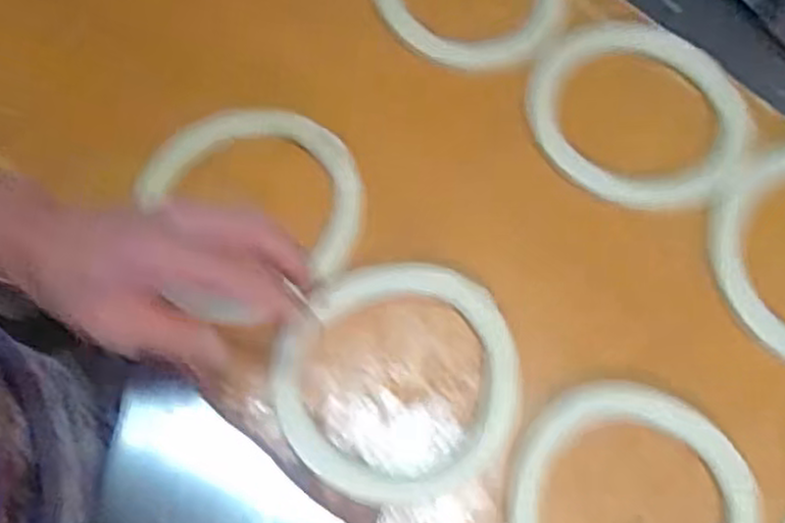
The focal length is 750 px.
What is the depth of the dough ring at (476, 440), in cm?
47.7
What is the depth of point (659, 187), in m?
0.549
